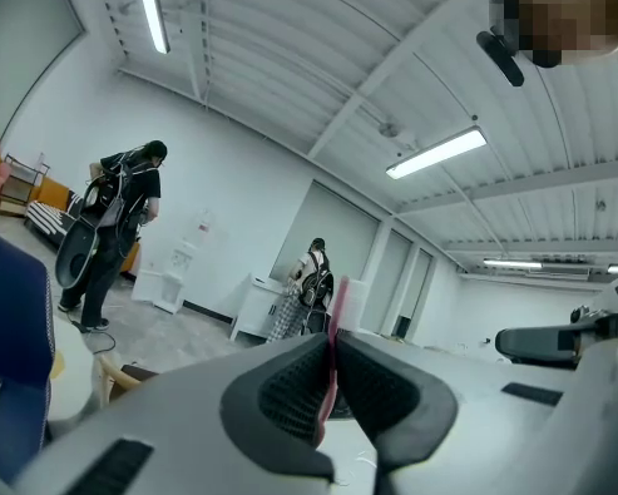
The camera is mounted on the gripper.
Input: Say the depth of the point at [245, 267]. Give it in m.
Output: 2.6
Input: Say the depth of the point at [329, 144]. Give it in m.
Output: 2.5
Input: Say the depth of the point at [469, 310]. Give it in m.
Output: 3.7
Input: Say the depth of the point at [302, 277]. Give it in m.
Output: 2.1
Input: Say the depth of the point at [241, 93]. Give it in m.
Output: 2.1
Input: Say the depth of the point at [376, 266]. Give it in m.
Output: 3.3
